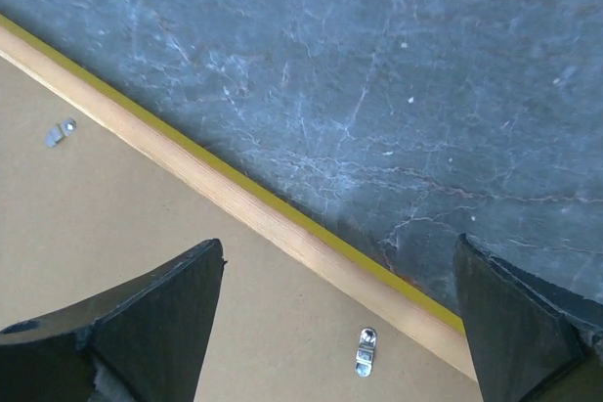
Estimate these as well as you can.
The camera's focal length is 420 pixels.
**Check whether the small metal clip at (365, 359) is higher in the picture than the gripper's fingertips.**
no

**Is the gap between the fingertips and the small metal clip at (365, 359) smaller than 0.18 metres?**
yes

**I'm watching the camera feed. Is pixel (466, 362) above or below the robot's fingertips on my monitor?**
below

